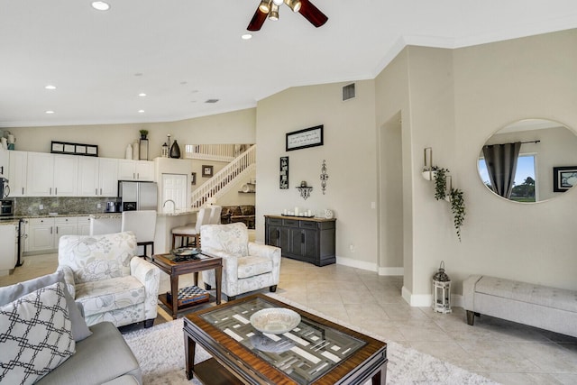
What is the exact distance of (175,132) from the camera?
27.0 ft

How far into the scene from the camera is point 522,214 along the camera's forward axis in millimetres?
3174

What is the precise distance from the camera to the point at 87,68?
4.25 m

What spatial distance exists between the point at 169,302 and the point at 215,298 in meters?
0.57

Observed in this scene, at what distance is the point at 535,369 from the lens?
7.25ft

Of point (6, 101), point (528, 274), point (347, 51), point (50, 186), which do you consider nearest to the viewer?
point (528, 274)

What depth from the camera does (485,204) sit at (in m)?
3.37

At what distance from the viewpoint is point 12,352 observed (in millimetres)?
1262

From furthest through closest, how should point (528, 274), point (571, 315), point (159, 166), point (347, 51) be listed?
point (159, 166) → point (347, 51) → point (528, 274) → point (571, 315)

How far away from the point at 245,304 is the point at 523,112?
3.56 metres

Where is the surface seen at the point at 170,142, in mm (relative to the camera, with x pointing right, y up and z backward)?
(-3364, 1443, -8227)

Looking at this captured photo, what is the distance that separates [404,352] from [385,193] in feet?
9.11

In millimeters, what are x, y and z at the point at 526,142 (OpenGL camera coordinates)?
(2625, 546, -3168)

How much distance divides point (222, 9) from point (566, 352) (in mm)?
4591

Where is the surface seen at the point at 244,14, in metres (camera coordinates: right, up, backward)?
(-0.49, 2.00, -3.25)

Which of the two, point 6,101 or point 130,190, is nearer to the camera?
point 6,101

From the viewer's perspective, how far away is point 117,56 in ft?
13.0

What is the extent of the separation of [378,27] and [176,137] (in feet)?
21.0

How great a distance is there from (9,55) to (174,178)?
15.0 feet

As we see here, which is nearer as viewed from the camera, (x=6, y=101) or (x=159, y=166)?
(x=6, y=101)

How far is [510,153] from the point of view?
3.24 metres

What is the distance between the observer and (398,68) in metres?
3.97

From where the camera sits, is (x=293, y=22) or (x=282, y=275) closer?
(x=293, y=22)
